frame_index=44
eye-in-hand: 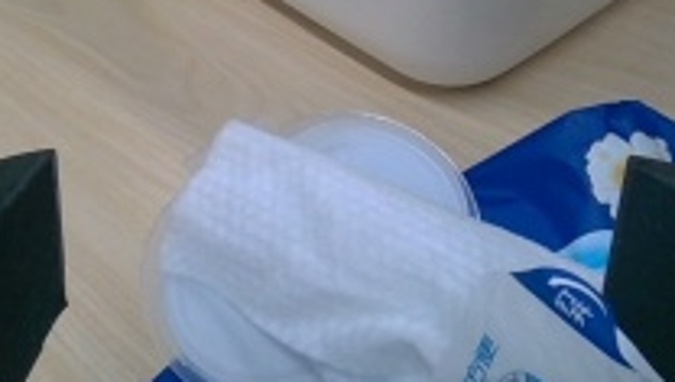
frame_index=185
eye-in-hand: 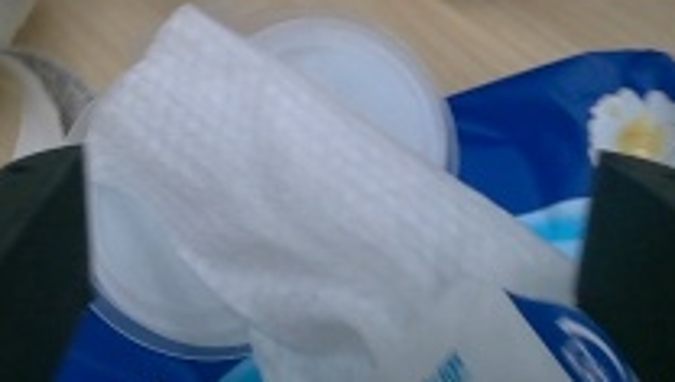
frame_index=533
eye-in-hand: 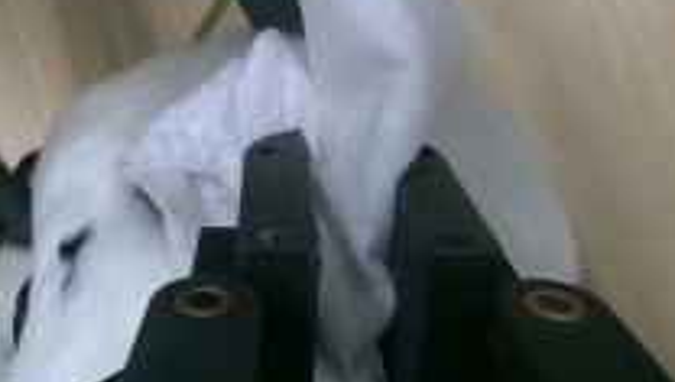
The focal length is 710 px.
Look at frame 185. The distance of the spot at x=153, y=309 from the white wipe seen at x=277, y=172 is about 4 centimetres.
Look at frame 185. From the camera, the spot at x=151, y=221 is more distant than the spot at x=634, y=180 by 4 centimetres.
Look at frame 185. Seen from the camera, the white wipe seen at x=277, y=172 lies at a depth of 12 centimetres.
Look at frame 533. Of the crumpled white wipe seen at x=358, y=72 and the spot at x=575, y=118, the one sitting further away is the spot at x=575, y=118.
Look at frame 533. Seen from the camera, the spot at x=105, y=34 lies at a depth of 24 centimetres.
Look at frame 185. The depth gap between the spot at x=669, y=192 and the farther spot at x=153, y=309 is 5 centimetres.
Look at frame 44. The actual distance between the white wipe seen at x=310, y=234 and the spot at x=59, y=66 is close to 19 centimetres.
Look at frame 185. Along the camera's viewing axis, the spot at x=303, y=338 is 12 centimetres out.
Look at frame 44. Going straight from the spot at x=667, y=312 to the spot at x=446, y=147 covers 17 centimetres.
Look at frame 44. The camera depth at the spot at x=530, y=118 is 27 centimetres.
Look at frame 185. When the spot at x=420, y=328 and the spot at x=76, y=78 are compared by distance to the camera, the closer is the spot at x=420, y=328.
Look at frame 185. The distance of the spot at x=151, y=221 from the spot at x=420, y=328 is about 6 centimetres.
